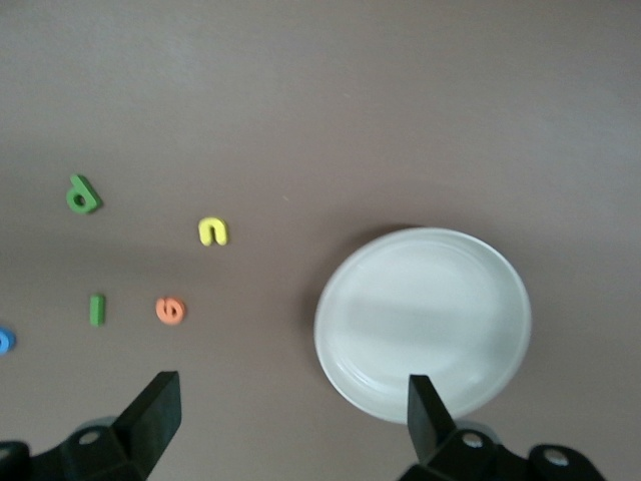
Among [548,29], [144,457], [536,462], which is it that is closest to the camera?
[536,462]

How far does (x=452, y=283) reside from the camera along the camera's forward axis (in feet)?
1.204

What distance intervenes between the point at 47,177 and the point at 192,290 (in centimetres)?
16.5

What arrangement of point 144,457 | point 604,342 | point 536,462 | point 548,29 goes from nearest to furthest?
point 536,462 < point 144,457 < point 548,29 < point 604,342

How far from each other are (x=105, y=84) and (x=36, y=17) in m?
0.072

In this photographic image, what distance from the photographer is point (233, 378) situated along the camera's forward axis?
402 millimetres

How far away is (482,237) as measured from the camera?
1.190 feet

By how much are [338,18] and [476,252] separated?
0.763ft

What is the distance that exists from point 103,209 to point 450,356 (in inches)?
14.29

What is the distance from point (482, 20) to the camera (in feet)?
1.040

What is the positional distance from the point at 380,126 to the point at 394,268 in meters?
0.128

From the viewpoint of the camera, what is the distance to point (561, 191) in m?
0.352

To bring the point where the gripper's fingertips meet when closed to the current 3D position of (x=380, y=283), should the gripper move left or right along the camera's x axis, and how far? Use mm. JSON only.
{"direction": "right", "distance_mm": 65}

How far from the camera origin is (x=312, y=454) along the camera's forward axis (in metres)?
0.425

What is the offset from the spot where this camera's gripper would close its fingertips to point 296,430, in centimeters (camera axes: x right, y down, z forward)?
(-1.7, 14.4, 25.3)

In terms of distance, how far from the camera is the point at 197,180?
0.351 meters

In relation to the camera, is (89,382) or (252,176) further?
(89,382)

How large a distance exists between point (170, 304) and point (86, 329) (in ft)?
0.316

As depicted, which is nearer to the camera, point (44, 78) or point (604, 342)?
point (44, 78)

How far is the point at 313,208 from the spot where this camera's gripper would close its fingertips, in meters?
0.213

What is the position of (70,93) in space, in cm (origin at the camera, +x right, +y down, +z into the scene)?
(-21.9, -12.9, 33.3)

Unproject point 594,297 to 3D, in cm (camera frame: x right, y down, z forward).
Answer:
(26.6, 5.4, 37.7)

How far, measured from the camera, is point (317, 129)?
33.9cm

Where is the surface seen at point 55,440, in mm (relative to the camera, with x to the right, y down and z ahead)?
(-296, 220, 425)

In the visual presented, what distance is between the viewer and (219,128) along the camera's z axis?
0.339 metres

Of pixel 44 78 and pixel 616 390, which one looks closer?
pixel 44 78

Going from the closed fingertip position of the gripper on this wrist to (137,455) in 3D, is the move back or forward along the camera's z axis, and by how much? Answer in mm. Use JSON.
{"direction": "back", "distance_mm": 48}
